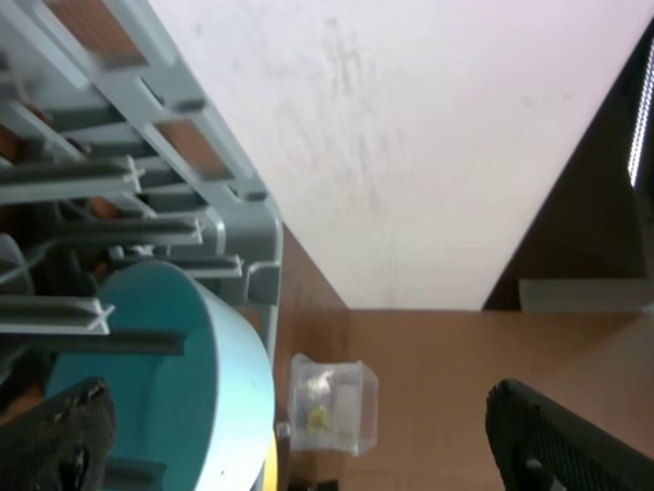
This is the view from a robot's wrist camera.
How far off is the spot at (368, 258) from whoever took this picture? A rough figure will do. about 829mm
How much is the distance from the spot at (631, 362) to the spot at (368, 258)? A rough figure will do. about 797mm
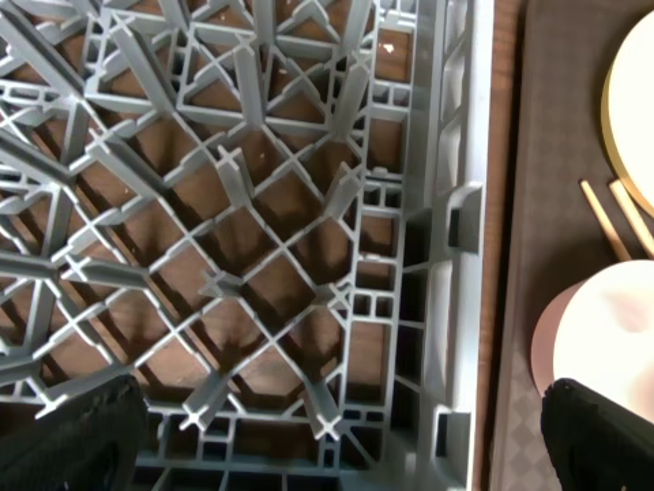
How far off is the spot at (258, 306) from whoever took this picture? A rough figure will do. about 270mm
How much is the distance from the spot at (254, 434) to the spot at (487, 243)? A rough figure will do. about 188mm
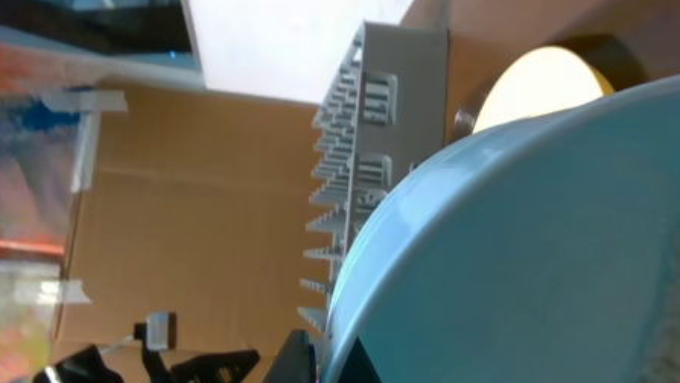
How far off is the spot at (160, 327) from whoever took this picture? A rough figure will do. about 544mm
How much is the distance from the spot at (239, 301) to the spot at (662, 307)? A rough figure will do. about 1026mm
